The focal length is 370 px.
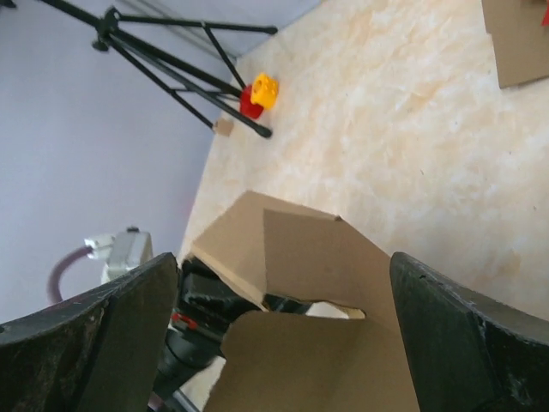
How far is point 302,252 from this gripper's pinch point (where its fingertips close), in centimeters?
2.4

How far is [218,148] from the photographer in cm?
82.5

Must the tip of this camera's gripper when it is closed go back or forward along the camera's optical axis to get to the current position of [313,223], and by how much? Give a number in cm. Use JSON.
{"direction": "forward", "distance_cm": 3.5}

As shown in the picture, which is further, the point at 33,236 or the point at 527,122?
the point at 33,236

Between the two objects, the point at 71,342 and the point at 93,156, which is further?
the point at 93,156

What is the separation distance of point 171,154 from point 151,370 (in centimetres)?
78.9

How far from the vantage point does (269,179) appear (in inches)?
23.86

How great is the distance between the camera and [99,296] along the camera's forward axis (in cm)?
9.8

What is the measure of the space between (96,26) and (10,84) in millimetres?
216

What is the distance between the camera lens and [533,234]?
26.7 centimetres

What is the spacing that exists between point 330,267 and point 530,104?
0.840 feet

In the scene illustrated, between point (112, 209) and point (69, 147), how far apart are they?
0.477 ft

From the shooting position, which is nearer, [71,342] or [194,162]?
[71,342]

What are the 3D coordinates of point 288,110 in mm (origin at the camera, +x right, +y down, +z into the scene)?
(25, -161, 625)

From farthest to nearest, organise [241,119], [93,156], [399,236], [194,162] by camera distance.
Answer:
[194,162] > [93,156] > [241,119] > [399,236]

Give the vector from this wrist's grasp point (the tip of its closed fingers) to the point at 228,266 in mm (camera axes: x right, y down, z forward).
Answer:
(-27, 9, 42)

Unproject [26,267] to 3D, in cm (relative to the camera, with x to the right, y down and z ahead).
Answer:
(-46.3, 11.5, 71.0)

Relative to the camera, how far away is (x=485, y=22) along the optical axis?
0.330 meters

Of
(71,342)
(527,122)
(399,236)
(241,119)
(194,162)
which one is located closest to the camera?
(71,342)

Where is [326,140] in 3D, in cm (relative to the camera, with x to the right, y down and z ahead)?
(7.3, -9.1, 51.5)

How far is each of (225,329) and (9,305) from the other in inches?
23.98

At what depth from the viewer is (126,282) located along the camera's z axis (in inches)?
4.27

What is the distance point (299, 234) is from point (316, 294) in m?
0.032

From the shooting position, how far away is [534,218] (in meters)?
0.269

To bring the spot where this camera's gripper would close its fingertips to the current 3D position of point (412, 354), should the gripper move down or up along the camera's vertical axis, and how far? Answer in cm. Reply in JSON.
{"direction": "down", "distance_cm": 2.8}

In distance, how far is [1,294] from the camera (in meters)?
0.689

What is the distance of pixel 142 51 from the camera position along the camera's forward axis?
64.3 centimetres
